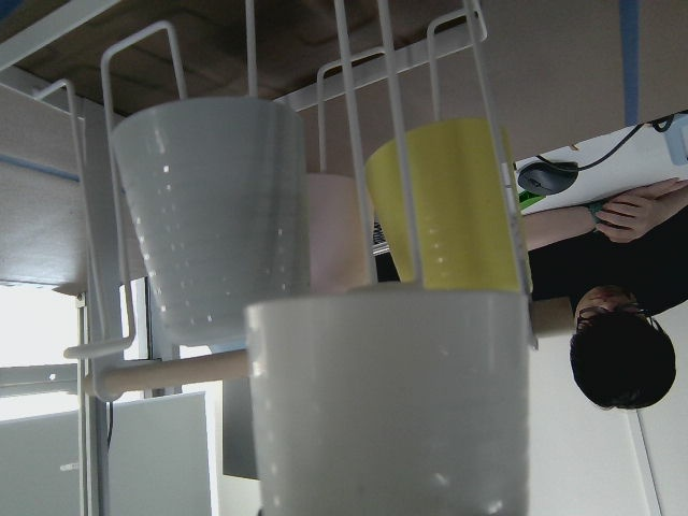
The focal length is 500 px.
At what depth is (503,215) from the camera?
21.9 centimetres

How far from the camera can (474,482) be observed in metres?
0.09

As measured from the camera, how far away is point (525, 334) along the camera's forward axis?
110 millimetres

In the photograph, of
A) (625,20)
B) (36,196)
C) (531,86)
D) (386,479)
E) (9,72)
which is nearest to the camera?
(386,479)

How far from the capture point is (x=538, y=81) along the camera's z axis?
35.0cm

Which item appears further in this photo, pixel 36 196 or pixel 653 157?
pixel 653 157

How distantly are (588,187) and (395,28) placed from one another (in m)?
0.82

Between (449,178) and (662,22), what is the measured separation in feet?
0.65

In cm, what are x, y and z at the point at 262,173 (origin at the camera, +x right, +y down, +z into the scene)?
(-2.9, -3.0, 17.7)

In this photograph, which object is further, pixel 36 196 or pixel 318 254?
pixel 36 196

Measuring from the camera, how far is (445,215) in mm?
220

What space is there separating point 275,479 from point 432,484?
0.03 m

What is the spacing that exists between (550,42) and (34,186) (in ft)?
1.32

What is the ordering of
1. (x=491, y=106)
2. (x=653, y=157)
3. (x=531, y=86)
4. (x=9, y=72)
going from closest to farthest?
1. (x=491, y=106)
2. (x=9, y=72)
3. (x=531, y=86)
4. (x=653, y=157)

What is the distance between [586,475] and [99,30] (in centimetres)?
243.3

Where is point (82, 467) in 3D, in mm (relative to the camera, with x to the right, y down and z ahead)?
(-389, 312, 734)

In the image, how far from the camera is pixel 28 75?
0.883 ft

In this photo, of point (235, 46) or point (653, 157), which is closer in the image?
point (235, 46)

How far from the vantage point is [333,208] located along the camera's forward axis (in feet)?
0.82

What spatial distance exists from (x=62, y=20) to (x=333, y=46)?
0.13 m

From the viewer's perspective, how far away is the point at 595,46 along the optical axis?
31.6 cm

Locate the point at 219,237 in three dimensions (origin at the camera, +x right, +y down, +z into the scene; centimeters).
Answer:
(-4.3, -0.7, 17.1)

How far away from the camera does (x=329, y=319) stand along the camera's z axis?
92mm
